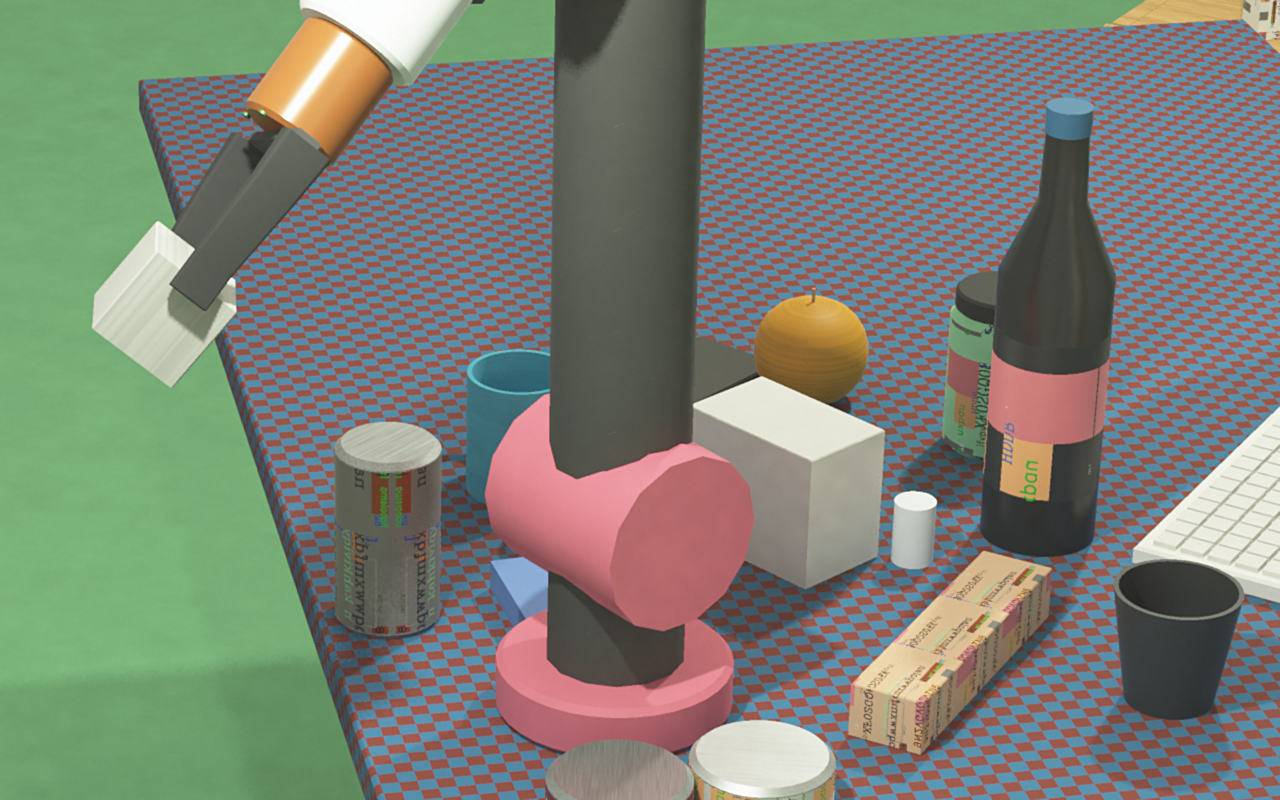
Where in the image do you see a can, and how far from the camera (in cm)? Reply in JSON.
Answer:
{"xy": [762, 763], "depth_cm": 229.6}

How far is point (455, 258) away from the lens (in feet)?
9.96

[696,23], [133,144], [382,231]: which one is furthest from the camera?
[133,144]

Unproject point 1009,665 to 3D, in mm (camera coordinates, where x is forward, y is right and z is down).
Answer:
(2482, 230, 165)

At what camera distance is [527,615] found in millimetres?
2482

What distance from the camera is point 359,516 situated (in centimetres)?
245.5

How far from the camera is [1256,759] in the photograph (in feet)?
7.83

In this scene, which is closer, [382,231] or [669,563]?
[669,563]

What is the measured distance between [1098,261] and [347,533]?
509mm

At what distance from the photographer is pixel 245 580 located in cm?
410.7

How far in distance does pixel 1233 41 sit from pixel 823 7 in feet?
7.38

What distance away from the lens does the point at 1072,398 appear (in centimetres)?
256.9

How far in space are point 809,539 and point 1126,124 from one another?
0.90 meters

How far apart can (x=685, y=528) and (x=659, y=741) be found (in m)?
0.13

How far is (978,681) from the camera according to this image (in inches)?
96.25

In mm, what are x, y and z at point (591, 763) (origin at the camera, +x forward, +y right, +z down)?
(2291, -28, 208)

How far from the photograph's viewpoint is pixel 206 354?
460.6cm

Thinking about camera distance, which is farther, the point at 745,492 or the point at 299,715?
the point at 299,715
